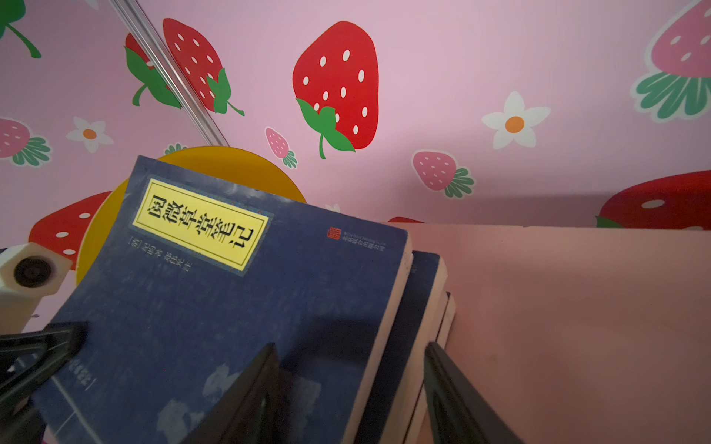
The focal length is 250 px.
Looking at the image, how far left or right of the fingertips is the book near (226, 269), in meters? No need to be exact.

left 0.07 meters

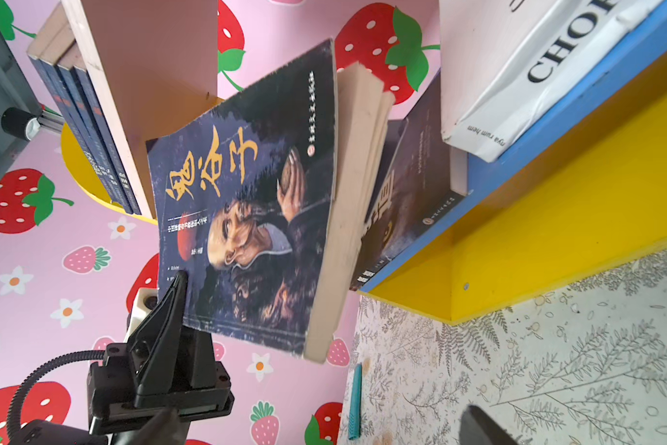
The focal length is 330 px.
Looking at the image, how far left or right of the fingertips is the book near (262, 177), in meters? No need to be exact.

left 0.03 meters

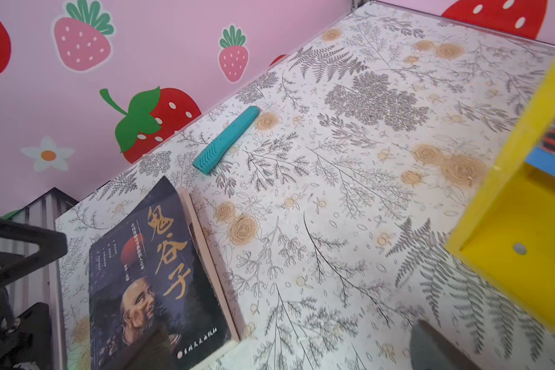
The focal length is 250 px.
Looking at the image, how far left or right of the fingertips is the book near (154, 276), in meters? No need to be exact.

left 0.15 meters

